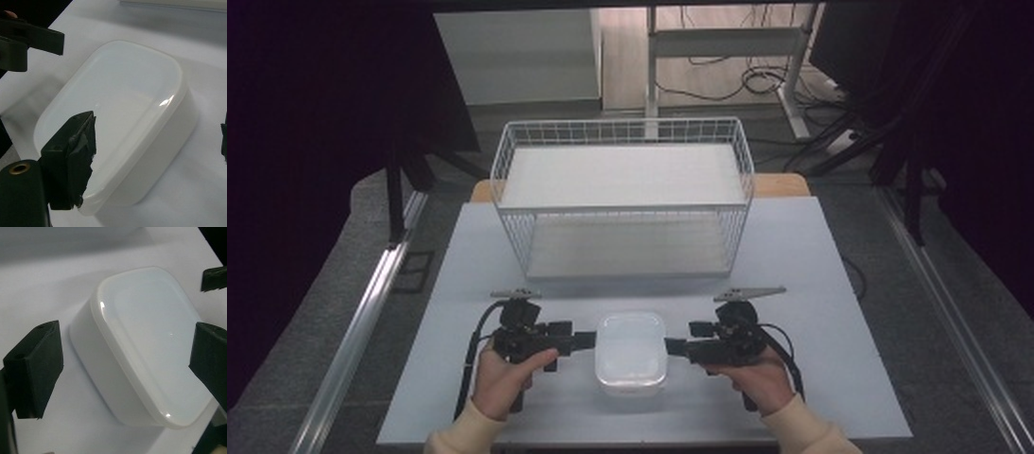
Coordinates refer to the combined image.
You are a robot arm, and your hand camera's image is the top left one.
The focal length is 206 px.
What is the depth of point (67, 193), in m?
0.074
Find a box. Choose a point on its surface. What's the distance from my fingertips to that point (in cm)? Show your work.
Where the fingertips would meet: at (157, 129), depth ~ 11.2 cm
Box: at (116, 103), depth ~ 15.4 cm
Ahead = object depth - fingertip depth = 15.4 - 11.2 = 4.2 cm
Right of the fingertips ~ -2.7 cm
Down from the fingertips ~ -1.6 cm
Distance = sqrt(ahead**2 + right**2 + down**2) = sqrt(4.2**2 + (-2.7)**2 + (-1.6)**2) = 5.2 cm
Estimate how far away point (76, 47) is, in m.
0.350
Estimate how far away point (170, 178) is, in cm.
17.7
